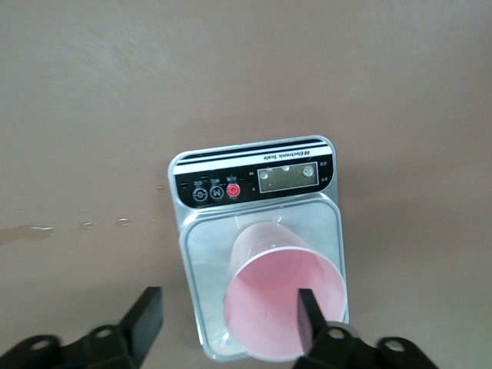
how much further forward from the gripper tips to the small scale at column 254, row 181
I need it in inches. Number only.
4.2

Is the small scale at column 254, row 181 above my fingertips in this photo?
yes

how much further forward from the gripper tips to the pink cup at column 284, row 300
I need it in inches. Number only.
3.2

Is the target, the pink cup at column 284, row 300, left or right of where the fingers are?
right

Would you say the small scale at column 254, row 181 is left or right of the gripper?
right

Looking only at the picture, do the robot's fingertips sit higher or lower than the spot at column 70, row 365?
higher

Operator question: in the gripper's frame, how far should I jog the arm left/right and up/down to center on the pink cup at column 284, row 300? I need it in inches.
right 1.6, down 1.5

